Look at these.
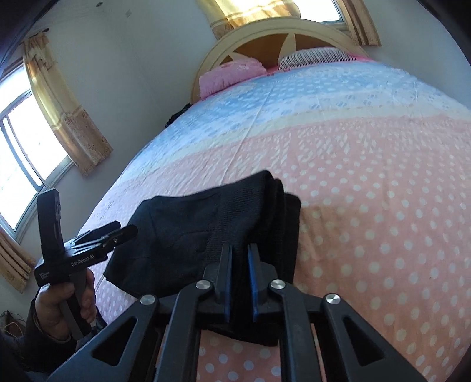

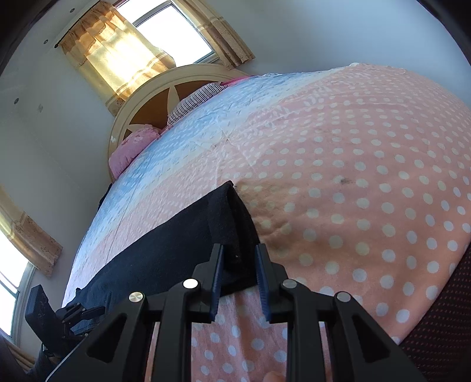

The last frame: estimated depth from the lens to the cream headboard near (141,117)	156.1 cm
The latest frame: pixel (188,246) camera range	18.2 cm
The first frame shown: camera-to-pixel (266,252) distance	13.1 cm
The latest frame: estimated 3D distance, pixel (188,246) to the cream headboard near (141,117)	193.2 cm
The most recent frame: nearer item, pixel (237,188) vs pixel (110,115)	Pixel (237,188)
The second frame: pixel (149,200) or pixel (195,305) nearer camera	Pixel (195,305)
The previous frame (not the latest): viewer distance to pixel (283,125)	36.9 cm
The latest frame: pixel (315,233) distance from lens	12.7 cm
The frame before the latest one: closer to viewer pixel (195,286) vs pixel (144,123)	Pixel (195,286)
